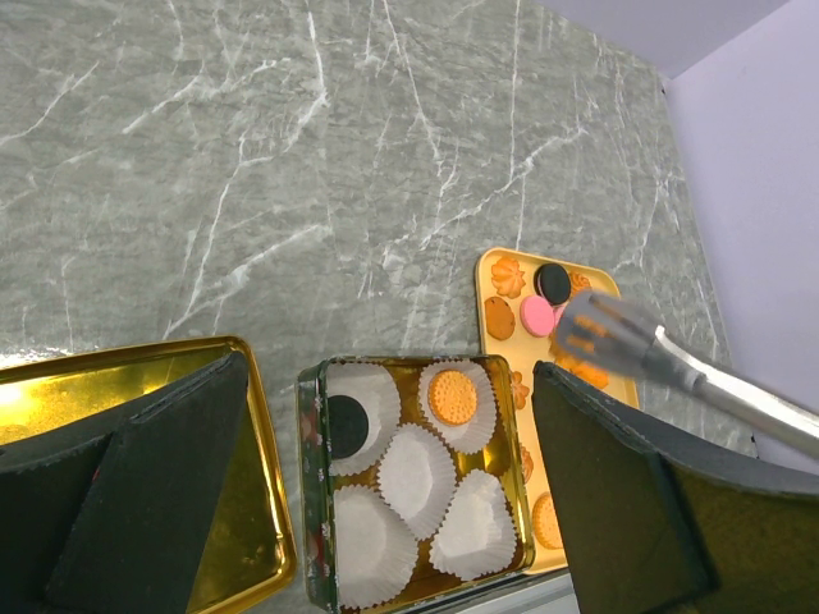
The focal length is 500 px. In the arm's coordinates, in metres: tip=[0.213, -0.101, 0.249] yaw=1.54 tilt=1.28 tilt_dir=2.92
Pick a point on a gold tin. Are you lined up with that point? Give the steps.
Gold tin: pixel (307, 486)
Going straight down, the gripper lands at: (212, 433)
Offset right in the picture ≈ 0.065 m
Offset up in the picture ≈ -0.032 m
Picture right, in the arm's axes = (cos(yaw), sin(yaw)) = (cos(1.54), sin(1.54)) = (0.031, 1.000)
Picture up, in the arm's axes = (-sin(yaw), cos(yaw)) = (-1.000, 0.031)
Move = offset right × picture right + offset up × picture up = 0.065 × (0.031, 1.000) + (-0.032) × (-1.000, 0.031) = (0.034, 0.064) m
Goal = tip + move = (0.213, -0.101) + (0.034, 0.064) = (0.247, -0.037) m
Length of the move = √(0.034² + 0.064²) = 0.072 m
Lined up (within 0.02 m)? 0.072 ≥ 0.02, so no
